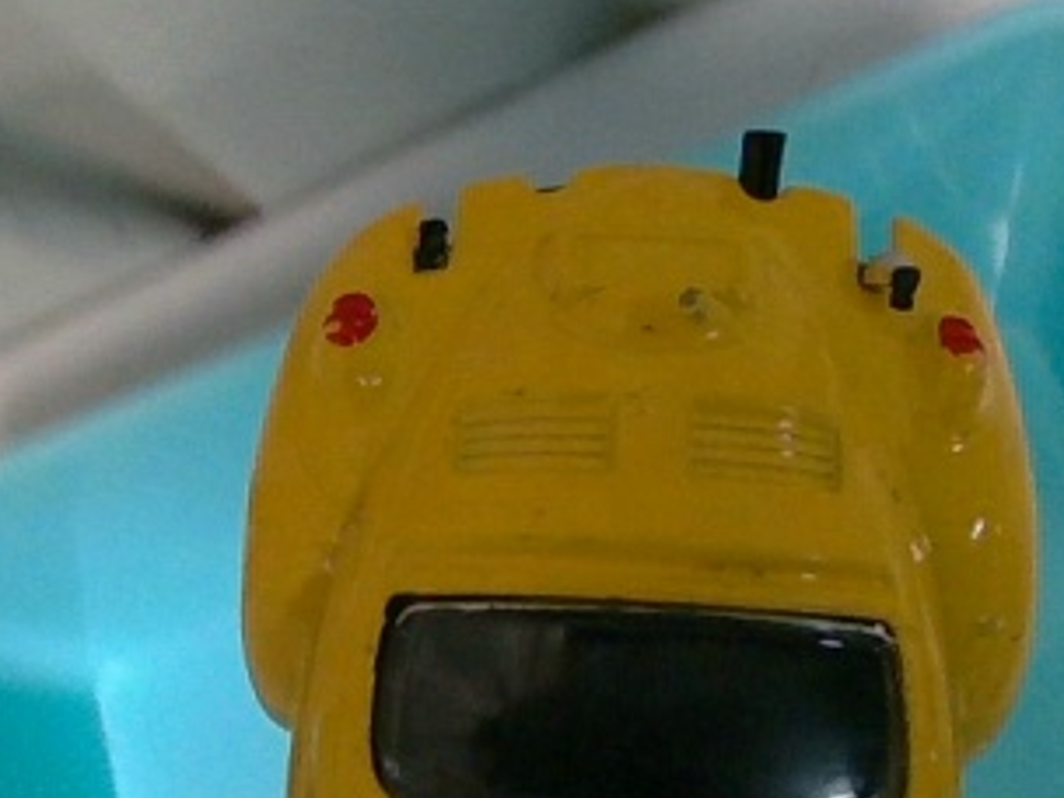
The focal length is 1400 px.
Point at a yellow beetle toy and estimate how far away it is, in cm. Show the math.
Position in the image: (621, 796)
Edges: (292, 777), (957, 777)
Apparent span = 957 - 292 = 665 px
Actual span ≈ 3.5 cm
Distance = focal length * actual span / apparent span = 1400 * 3.5 / 665 = 7.4 cm
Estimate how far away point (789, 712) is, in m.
0.069
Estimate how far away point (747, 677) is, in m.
0.069
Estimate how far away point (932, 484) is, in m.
0.077
